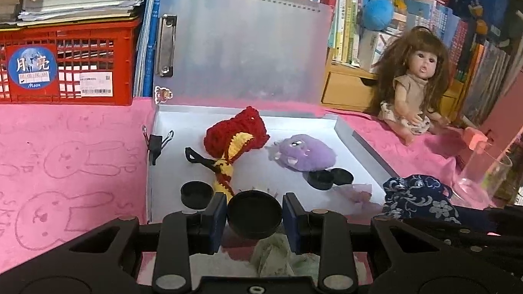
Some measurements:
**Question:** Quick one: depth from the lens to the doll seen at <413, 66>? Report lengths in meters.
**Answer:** The depth is 0.54 m.

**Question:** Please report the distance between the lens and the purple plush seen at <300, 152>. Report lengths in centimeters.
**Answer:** Roughly 35 cm from the viewpoint.

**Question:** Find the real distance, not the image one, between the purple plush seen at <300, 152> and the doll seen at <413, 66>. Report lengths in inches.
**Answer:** About 15 in.

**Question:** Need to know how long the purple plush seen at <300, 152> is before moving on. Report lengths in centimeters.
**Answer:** It's about 8 cm long.

